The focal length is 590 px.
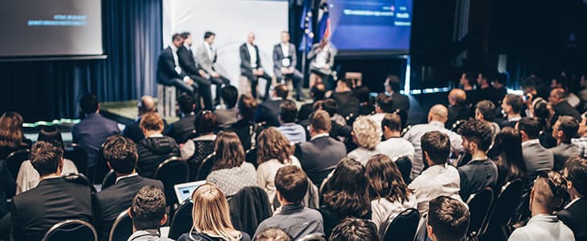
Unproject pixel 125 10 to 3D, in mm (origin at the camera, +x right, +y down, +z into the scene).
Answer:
(-2891, -1884, 10109)

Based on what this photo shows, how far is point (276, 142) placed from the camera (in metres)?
4.30

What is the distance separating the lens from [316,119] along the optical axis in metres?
4.80

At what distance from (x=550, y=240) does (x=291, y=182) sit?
1.36 meters

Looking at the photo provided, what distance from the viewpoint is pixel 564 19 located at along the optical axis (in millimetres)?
13883

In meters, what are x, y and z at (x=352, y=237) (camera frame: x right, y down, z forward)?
(0.23, 0.46, 2.33)

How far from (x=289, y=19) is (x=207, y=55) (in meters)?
2.79

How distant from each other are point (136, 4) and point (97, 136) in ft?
17.0

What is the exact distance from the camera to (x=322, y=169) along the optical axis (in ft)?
15.6

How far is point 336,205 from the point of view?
11.3 feet

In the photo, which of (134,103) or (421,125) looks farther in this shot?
(134,103)

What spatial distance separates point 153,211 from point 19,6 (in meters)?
6.54

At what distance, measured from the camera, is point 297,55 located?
12500mm

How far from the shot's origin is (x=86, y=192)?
3.53 meters

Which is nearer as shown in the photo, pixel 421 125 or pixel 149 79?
pixel 421 125

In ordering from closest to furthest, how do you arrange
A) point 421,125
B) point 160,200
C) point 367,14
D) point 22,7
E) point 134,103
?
point 160,200 → point 421,125 → point 22,7 → point 134,103 → point 367,14

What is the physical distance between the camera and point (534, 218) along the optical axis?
307 cm

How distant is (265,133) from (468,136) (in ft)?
5.00

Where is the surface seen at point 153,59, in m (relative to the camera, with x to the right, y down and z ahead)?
(-2.54, -1.10, 10.72)

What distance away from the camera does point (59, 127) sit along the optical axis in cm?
890

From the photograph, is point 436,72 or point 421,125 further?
point 436,72

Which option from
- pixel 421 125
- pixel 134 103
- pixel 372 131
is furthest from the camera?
pixel 134 103

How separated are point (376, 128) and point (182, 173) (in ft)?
5.19
